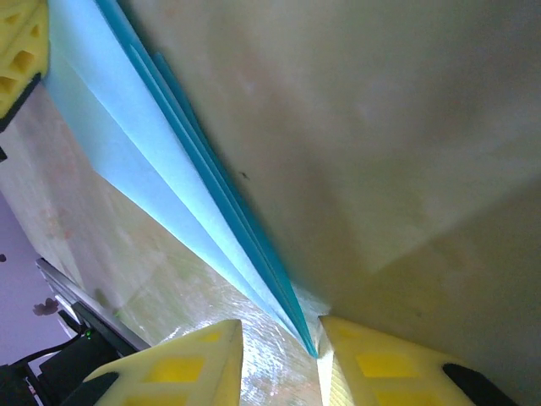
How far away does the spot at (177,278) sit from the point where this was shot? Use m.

Looks like 0.155 m.

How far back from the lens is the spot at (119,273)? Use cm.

The spot at (119,273) sits about 22.3 cm away.

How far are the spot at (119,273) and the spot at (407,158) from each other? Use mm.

Looks like 217 mm.

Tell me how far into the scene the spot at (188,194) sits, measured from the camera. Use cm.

The camera is 10.6 cm from the spot at (188,194).

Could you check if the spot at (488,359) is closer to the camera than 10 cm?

Yes.

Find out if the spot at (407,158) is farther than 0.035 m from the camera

Yes.

